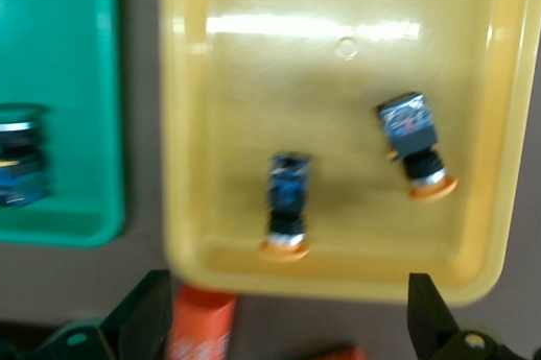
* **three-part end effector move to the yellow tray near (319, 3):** Right by 1 centimetre / up by 14 centimetres / forward by 16 centimetres
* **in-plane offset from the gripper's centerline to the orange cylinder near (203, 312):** Left by 8 centimetres / down by 10 centimetres
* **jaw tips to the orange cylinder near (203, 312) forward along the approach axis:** 15 centimetres
